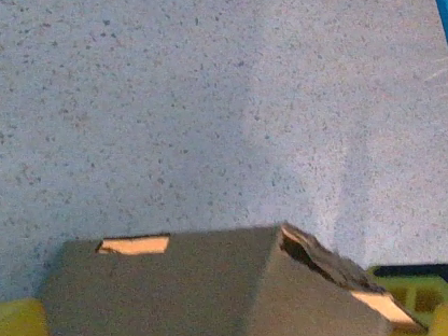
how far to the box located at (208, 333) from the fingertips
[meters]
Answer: 0.01 m
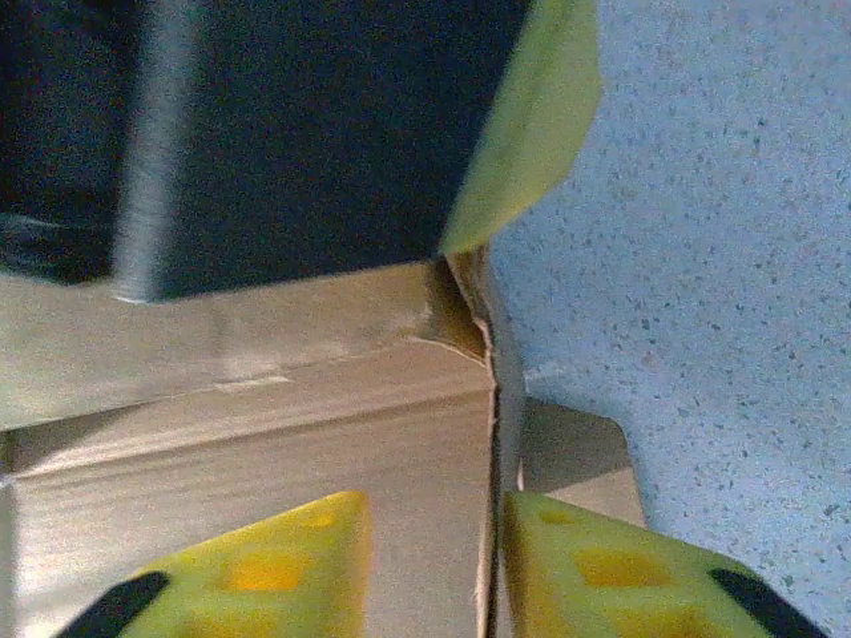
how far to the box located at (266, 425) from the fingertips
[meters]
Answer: 0.18 m
